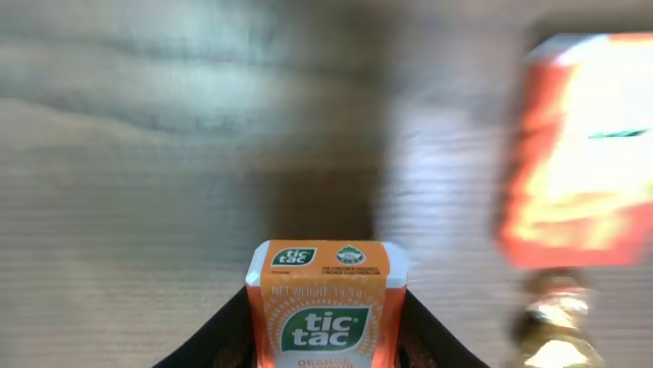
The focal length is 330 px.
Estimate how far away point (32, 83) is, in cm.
9.0
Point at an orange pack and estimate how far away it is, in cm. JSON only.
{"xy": [324, 285], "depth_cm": 7.4}
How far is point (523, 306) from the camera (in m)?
0.125
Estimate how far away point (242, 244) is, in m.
0.112
